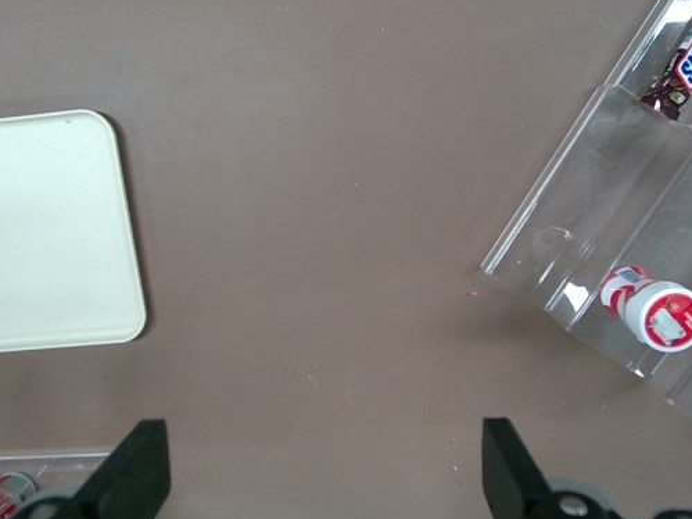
### how far away is pixel (x=304, y=312) from the camera in this shot
No need to be exact.
62 cm

### how far away is pixel (x=179, y=27) from the camera in this shot
No need to be exact.
57 cm

### how far away is pixel (x=20, y=325) from the camera in this shot
No need to be exact.
65 cm

